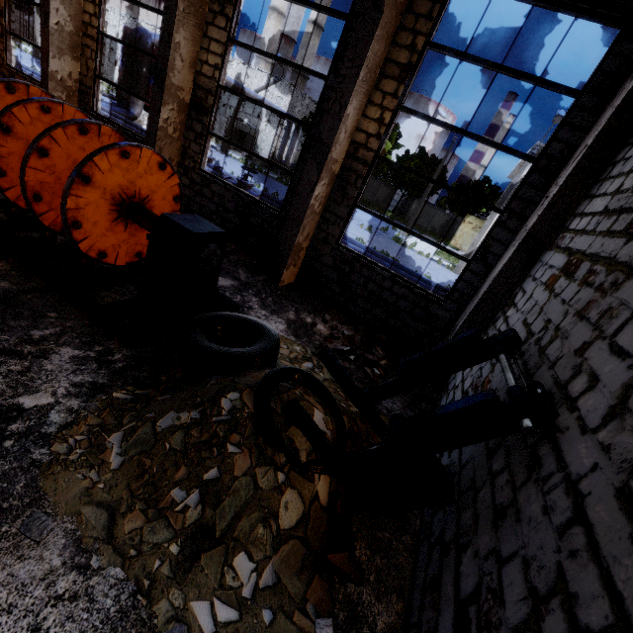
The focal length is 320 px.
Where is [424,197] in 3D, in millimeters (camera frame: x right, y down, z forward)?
(9822, -10809, 28703)

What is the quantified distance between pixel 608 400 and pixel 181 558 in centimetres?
327

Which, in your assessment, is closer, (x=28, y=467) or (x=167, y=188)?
(x=28, y=467)

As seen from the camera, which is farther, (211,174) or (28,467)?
(211,174)

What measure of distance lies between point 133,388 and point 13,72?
14.3 m

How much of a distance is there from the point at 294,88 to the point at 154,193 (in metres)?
32.9

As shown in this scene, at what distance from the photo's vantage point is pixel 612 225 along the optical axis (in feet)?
11.3

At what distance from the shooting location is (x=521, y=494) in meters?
2.26

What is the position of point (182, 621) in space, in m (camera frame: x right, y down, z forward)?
(-0.93, 2.13, 2.21)

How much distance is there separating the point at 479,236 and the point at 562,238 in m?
19.3

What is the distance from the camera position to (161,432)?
3080 millimetres

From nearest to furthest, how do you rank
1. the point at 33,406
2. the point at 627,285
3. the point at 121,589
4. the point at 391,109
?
the point at 121,589
the point at 627,285
the point at 33,406
the point at 391,109

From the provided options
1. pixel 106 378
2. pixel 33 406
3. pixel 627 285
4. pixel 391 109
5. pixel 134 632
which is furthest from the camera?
pixel 391 109

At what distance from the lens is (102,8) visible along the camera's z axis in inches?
343

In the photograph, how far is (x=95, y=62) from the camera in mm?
9266

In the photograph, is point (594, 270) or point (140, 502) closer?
point (140, 502)

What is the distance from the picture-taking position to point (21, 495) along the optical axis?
8.11ft

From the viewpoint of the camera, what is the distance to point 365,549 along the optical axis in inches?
124

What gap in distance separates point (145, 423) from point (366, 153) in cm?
648

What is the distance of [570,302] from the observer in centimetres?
331

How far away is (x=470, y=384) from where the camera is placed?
4.89 m

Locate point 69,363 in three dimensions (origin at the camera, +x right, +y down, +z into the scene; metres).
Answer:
(-2.84, 0.54, 3.64)

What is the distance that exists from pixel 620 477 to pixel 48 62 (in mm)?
14107
